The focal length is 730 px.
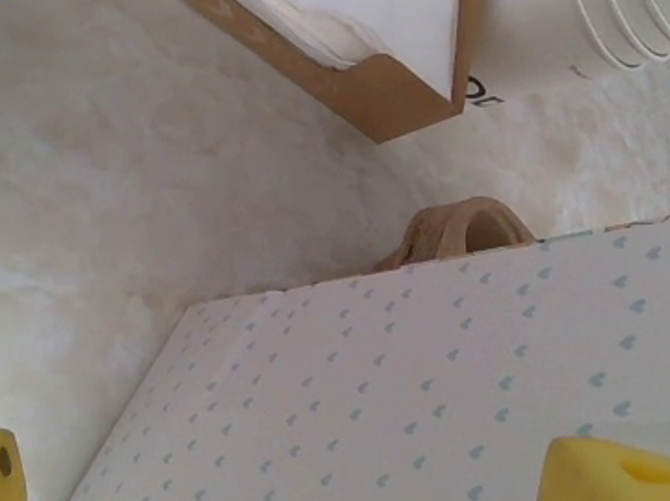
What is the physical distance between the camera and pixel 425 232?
34.2 cm

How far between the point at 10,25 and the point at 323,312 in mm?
171

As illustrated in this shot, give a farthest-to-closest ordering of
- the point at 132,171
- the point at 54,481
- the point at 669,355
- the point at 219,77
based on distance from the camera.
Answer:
1. the point at 219,77
2. the point at 132,171
3. the point at 54,481
4. the point at 669,355

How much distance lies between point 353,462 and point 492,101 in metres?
0.333

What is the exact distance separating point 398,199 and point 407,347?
23.6 centimetres

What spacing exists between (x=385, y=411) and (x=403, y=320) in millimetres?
30

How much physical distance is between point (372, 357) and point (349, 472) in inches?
1.36

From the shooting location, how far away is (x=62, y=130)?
283 mm

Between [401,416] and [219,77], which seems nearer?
[401,416]

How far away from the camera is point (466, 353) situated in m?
0.179

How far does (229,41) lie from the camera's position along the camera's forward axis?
1.160ft

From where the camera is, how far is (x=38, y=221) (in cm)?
27.0

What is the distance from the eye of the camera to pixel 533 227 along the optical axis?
519 mm

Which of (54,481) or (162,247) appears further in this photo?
(162,247)

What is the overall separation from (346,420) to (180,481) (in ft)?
0.206

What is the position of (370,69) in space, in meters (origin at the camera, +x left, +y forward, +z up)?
(-0.017, 0.359, 0.090)

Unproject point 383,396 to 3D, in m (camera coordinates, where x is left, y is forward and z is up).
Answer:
(-0.012, 0.187, -0.036)

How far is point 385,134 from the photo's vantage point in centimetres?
40.8

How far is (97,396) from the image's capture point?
0.275 meters

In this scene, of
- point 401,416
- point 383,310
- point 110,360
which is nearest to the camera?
point 401,416

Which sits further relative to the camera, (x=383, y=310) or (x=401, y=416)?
(x=383, y=310)

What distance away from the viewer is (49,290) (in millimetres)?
269

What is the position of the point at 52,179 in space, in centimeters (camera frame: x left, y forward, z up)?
(11.0, 27.7, 2.8)
